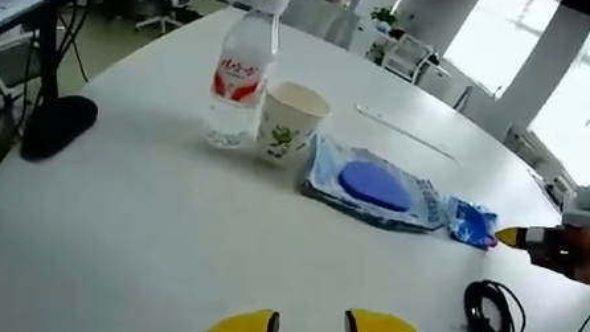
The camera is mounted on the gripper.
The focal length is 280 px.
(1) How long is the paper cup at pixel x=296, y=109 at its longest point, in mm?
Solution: Best guess, 95 mm.
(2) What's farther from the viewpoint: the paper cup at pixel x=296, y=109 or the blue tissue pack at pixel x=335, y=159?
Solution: The blue tissue pack lies farther out.
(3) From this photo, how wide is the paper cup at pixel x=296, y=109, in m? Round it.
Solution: The paper cup at pixel x=296, y=109: about 0.06 m.
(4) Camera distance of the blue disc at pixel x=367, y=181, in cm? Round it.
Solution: Somewhere near 35 cm.
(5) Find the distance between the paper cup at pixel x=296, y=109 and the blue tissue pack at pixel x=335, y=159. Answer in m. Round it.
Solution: The distance is about 0.11 m.
